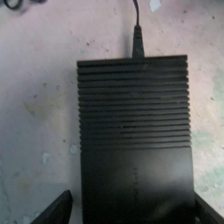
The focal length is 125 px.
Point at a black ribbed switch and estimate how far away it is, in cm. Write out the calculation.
Position in the image: (133, 108)
Opposite edges: (80, 143), (190, 139)
Span in pixels = sqrt((190 - 80)^2 + (143 - 139)^2) = 110 px
True span: about 6.3 cm
Distance from the camera = focal length * true span / span in pixels = 125 * 6.3 / 110 = 7.2 cm
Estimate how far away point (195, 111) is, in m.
0.100
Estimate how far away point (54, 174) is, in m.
0.100
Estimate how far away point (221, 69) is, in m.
0.101
